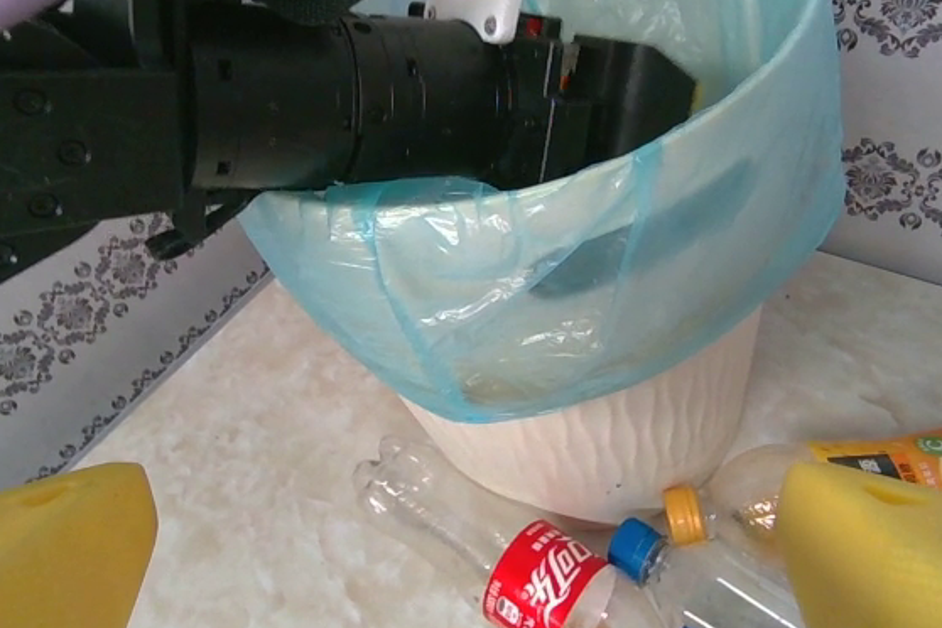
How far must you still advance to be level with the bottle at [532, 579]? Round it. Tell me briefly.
That'd be 6 in.

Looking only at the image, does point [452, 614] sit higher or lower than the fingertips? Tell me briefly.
Point [452, 614] is lower in the image.

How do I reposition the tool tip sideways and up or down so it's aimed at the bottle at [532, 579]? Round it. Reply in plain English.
1 in right and 9 in down in the gripper's own frame.

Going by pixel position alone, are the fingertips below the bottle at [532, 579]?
No.

